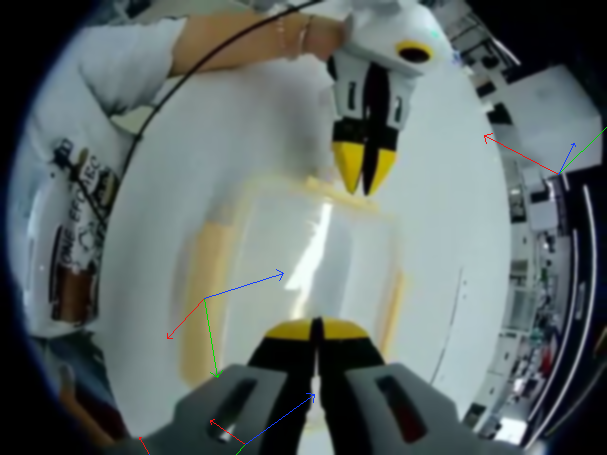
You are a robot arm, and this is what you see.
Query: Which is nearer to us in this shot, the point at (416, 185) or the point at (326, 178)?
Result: The point at (326, 178)
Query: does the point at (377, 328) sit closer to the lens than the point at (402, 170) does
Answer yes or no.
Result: Yes
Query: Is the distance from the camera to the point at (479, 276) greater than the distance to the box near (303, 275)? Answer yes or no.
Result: Yes
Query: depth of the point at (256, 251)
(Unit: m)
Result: 0.192 metres
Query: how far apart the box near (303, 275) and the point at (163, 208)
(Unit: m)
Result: 0.164 metres
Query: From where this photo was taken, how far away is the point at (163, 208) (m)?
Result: 0.158 metres
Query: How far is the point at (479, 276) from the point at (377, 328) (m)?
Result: 0.387 metres
